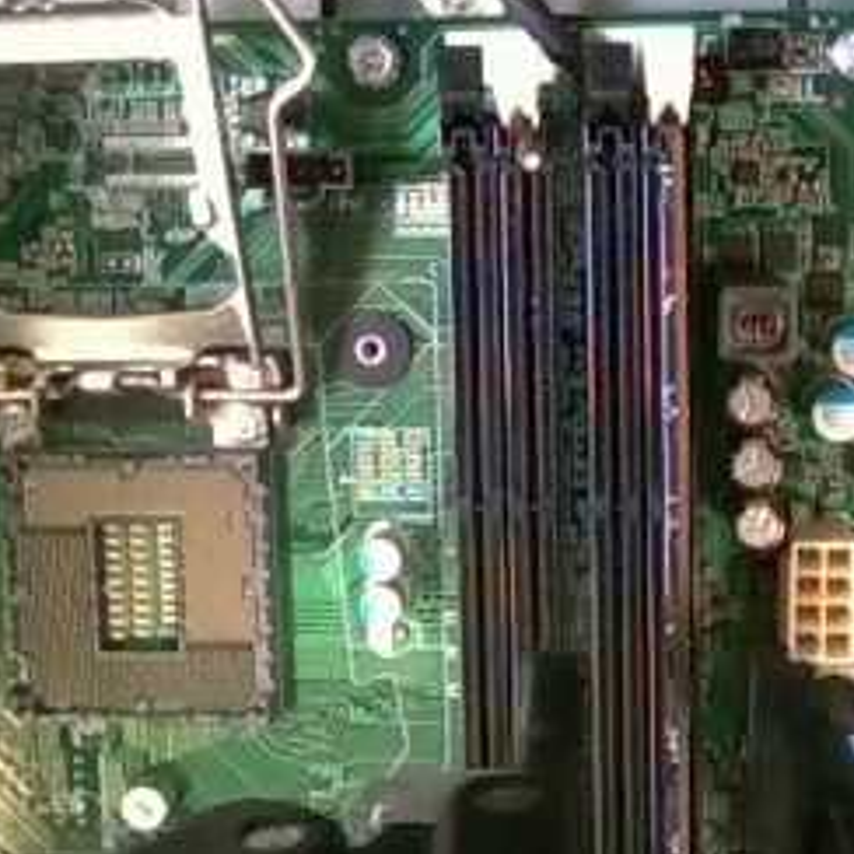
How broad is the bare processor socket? 4.0 centimeters
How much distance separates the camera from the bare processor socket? 21.6 centimeters
